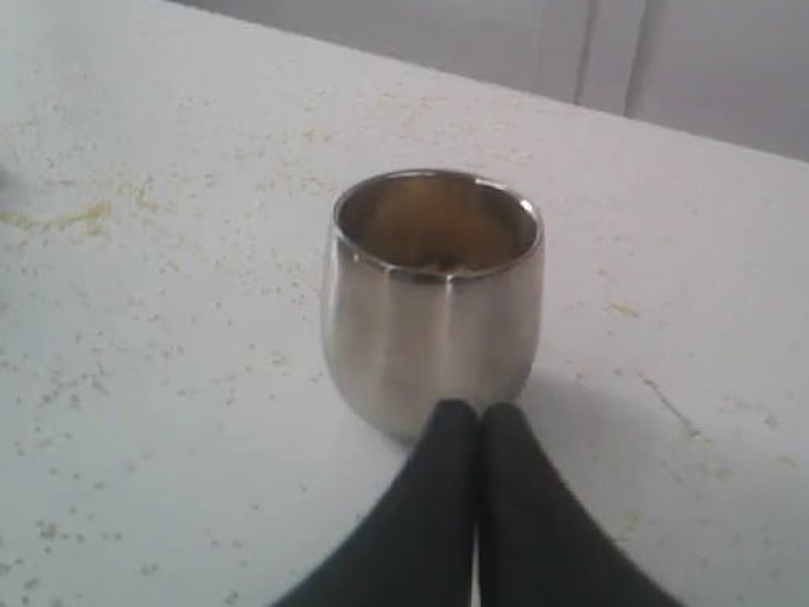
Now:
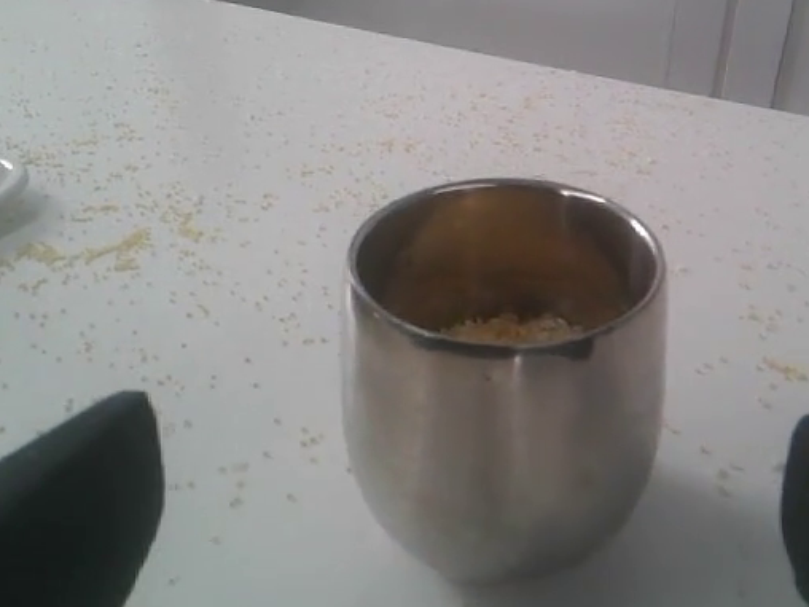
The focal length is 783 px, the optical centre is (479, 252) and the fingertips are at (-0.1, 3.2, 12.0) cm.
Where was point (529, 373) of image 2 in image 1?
[457, 293]
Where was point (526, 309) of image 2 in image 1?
[446, 261]
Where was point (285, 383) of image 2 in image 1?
[253, 320]
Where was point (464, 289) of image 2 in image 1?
[407, 245]
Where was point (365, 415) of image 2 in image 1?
[345, 326]
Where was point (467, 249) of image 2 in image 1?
[410, 217]
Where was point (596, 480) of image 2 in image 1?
[498, 365]
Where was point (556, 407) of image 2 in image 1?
[474, 316]
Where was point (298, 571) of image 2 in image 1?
[286, 441]
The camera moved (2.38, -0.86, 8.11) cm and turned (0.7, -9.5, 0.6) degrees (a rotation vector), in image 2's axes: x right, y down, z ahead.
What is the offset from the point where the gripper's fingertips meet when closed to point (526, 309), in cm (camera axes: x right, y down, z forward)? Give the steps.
In image 1: (446, 261)
Lens distortion: small
Corrected for the turn = (446, 261) rotated by (-0.7, 9.5, -0.6) degrees = (576, 270)
Disparity in x = 576 - 526 = 50 px
Pixels from centre = 576 - 479 = 97 px
Depth = (focal length × move right - pixels from centre × move ahead) / disparity = (783 × 2.38 - 97 × 8.11) / 50 = (1863.54 - 786.67) / 50 = 1076.87 / 50 = 21.5 cm
Right of the camera = (x - centre x) × depth / focal length = (526 - 479) × 21.5 / 783 = 1.3 cm
Down from the camera = (y - centre y) × depth / focal length = (309 - 252) × 21.5 / 783 = 1.6 cm
Offset = (right, down, depth) - fingertips = (1.3, 1.6, 21.5) - (-0.1, 3.2, 12.0) = (1.4, -1.6, 9.5) cm
Between the fingers? no
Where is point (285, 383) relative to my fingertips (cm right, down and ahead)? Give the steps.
In image 1: (253, 320)
Lens distortion: small
Corrected for the turn = (253, 320) rotated by (-0.7, 9.5, -0.6) degrees = (389, 329)
Disparity in x = 389 - 285 = 104 px
Pixels from centre = 389 - 479 = -90 px
Depth = (focal length × move right - pixels from centre × move ahead) / disparity = (783 × 2.38 - (-90) × 8.11) / 104 = (1863.54 - (-729.9)) / 104 = 2593.44 / 104 = 24.9 cm
Right of the camera = (x - centre x) × depth / focal length = (285 - 479) × 24.9 / 783 = -6.2 cm
Down from the camera = (y - centre y) × depth / focal length = (383 - 252) × 24.9 / 783 = 4.2 cm
Offset = (right, down, depth) - fingertips = (-6.2, 4.2, 24.9) - (-0.1, 3.2, 12.0) = (-6.1, 1.0, 12.9) cm
Between the fingers? no
